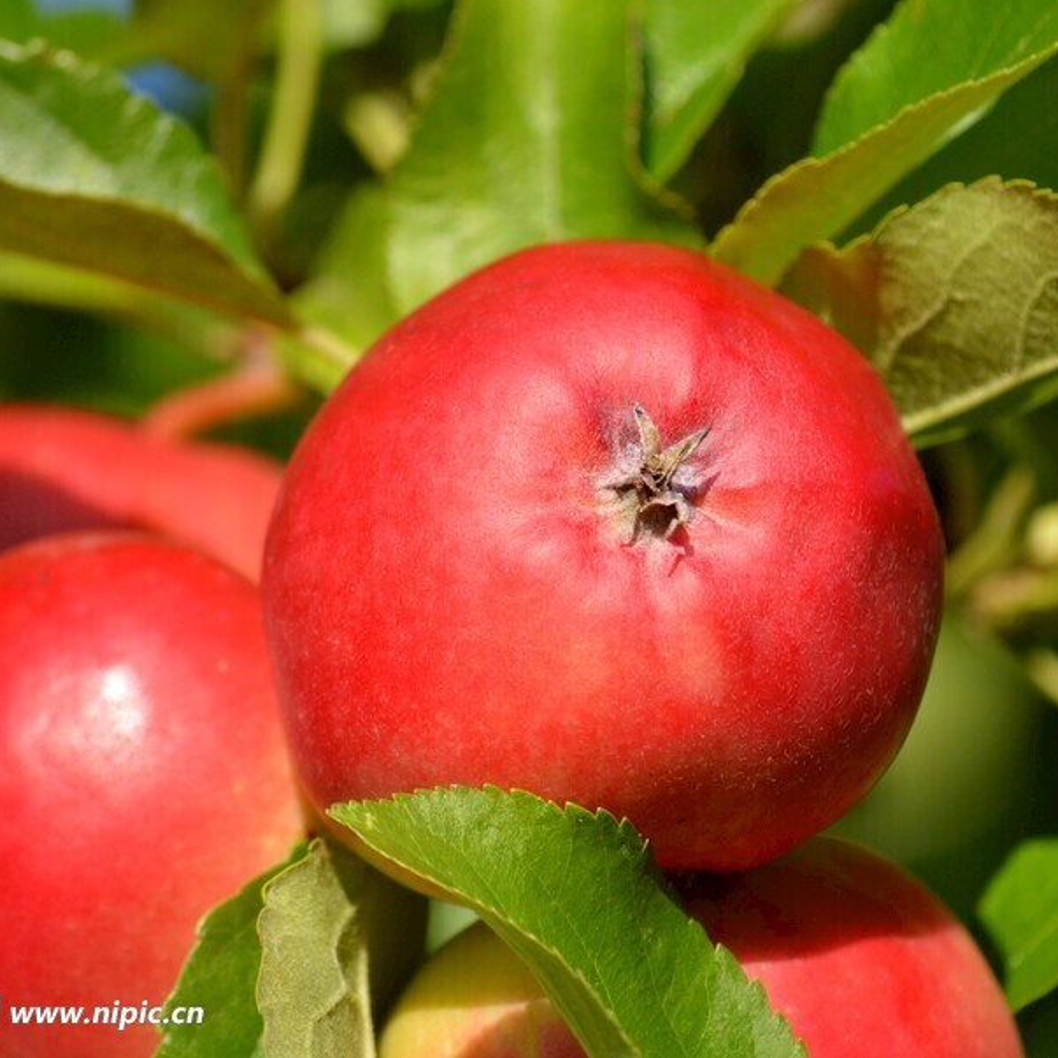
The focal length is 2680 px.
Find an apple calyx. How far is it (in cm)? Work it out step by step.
Position in the image: (653, 481)
Edges: (641, 539), (655, 420)
Apparent size = √((655 − 641)² + (539 − 420)²) = 120 px
Actual size ≈ 1.2 cm
Distance = focal length × actual size / apparent size = 2680 × 1.2 / 120 = 26.8 cm
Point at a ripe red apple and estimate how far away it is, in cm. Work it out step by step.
Position in the image: (607, 555)
Edges: (274, 529), (937, 583)
Apparent size = √((937 − 274)² + (583 − 529)²) = 665 px
Actual size ≈ 7.0 cm
Distance = focal length × actual size / apparent size = 2680 × 7.0 / 665 = 28.2 cm
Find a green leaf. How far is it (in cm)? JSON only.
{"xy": [1029, 299], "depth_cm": 31.4}
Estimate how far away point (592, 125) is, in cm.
35.8
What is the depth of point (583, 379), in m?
0.286
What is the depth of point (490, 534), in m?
0.277
